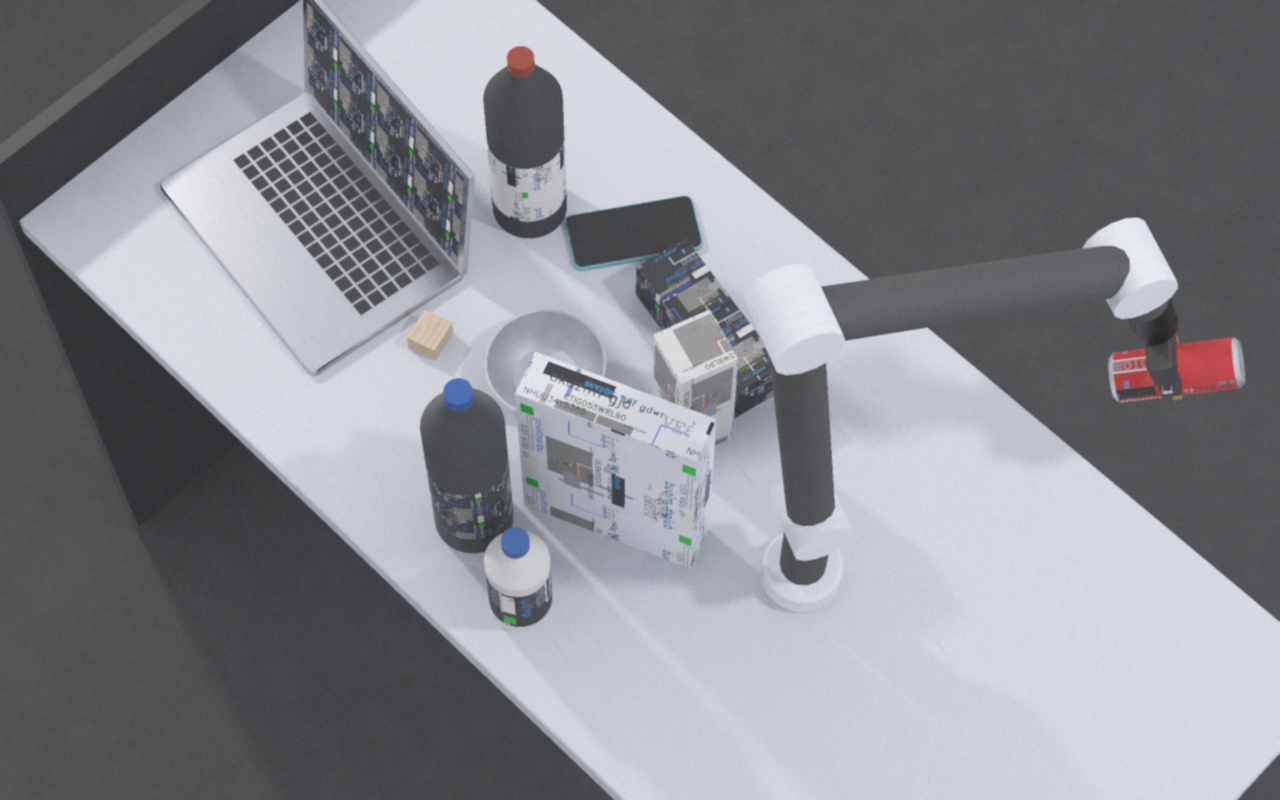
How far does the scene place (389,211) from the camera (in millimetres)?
3018

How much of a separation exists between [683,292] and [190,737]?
1.184m

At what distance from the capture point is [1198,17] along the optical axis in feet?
13.858

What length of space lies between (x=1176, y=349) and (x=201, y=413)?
1.603 metres

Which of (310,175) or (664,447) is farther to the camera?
(310,175)

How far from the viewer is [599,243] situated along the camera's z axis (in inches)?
118.32

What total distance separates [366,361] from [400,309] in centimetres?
7.3

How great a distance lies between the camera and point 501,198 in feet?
9.702

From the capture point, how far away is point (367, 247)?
2.995m

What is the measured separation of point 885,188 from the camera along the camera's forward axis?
4075mm

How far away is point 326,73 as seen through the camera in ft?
9.849

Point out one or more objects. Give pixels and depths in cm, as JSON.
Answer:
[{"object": "block", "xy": [430, 335], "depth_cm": 293.1}, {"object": "box", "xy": [697, 370], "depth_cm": 272.2}]

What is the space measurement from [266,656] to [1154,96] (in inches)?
65.86

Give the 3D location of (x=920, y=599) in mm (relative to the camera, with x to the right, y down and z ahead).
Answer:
(307, 218, 2818)

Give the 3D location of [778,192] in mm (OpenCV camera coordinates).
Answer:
(219, -328, 4071)

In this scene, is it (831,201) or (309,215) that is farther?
(831,201)

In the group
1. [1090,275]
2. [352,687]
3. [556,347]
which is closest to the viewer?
[1090,275]

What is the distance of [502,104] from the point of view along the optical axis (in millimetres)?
2797
